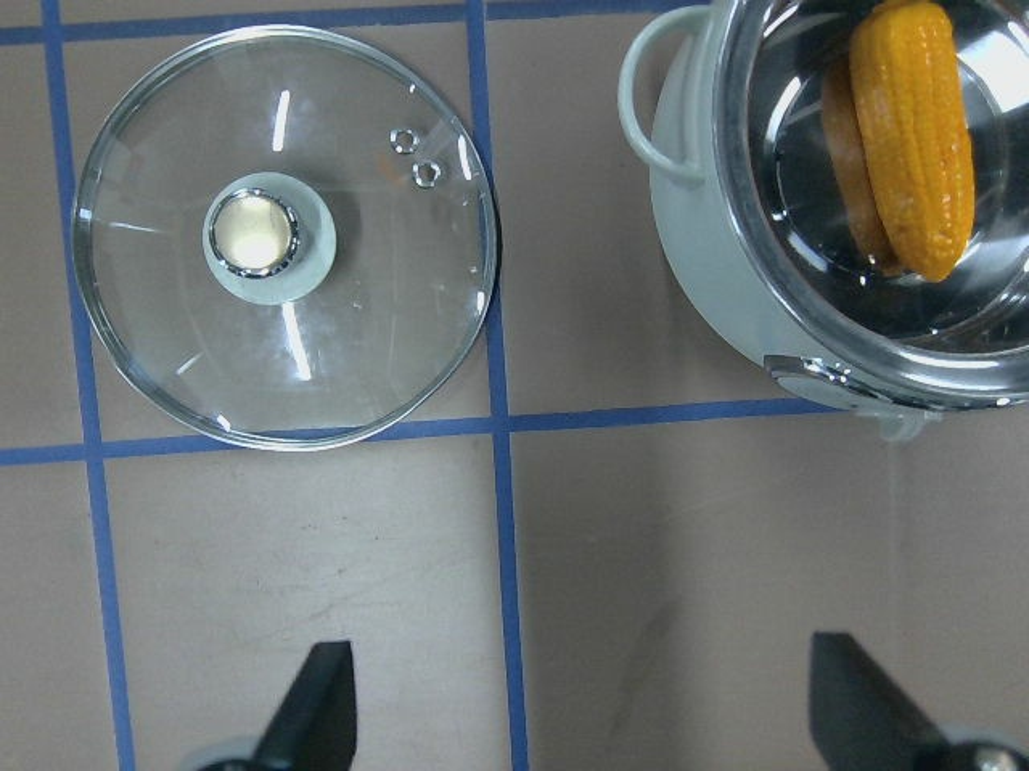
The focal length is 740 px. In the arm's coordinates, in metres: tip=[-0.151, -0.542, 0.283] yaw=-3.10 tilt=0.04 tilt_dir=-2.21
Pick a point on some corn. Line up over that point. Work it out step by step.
Corn: at (906, 79)
Where the gripper would land: (527, 448)
Gap right in the image: about 0.176 m
Gap up in the image: about 0.186 m
Image right, in the arm's axes = (cos(yaw), sin(yaw)) = (cos(-3.10), sin(-3.10)) = (-0.999, -0.042)
Image up, in the arm's axes = (-sin(yaw), cos(yaw)) = (0.042, -0.999)
Move = gap right * image right + gap up * image up = 0.176 * (-0.999, -0.042) + 0.186 * (0.042, -0.999) = (-0.168, -0.193) m
Target = tip + move = (-0.151, -0.542) + (-0.168, -0.193) = (-0.319, -0.735) m
Length of the move = sqrt((-0.168)^2 + (-0.193)^2) = 0.256 m
Lined up before the move (within 0.02 m)? 0.256 >= 0.02, so no
